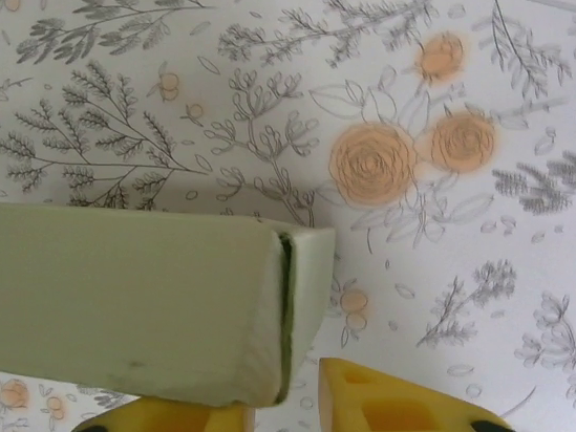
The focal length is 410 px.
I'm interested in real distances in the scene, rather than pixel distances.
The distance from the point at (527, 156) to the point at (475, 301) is 0.069 metres.
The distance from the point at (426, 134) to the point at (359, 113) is 0.032 metres.
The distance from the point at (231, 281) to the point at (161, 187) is 0.128 metres.
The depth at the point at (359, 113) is 0.192 metres.
